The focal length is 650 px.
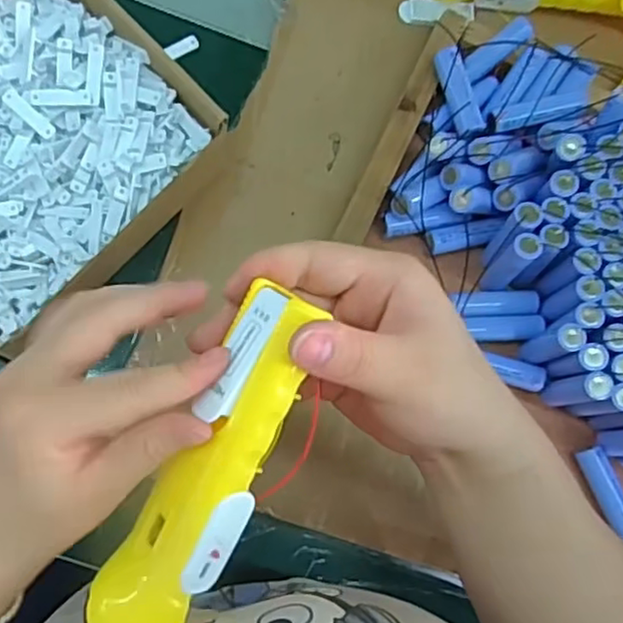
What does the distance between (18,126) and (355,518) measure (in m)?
0.343

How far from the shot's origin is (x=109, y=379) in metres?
0.239

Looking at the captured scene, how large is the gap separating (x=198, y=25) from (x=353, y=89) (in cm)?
12.6

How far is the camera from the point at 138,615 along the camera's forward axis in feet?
0.817

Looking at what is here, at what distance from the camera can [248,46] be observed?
507 millimetres

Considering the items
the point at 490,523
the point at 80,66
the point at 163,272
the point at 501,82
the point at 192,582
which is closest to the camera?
the point at 192,582

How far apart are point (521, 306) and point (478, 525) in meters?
0.212

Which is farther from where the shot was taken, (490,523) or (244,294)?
(490,523)

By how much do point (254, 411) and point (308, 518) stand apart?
0.224 meters

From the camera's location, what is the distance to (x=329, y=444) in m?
0.444

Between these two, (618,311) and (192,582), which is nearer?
(192,582)

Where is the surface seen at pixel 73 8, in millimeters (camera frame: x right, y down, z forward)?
(-156, -196, 428)

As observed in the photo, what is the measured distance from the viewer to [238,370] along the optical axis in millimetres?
247

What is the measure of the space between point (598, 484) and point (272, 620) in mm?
283

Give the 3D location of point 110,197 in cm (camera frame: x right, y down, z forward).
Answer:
(-12.7, -7.1, 40.6)

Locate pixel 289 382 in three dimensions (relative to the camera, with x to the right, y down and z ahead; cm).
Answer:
(-0.9, 2.7, 24.7)

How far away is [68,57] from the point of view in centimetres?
40.9

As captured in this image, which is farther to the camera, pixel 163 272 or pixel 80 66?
pixel 163 272

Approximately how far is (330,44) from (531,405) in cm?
30.8

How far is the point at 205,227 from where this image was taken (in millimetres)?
470

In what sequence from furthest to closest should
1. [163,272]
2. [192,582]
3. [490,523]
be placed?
[163,272], [490,523], [192,582]

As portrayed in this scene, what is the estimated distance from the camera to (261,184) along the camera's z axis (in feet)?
1.590

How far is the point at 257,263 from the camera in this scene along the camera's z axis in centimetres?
26.5
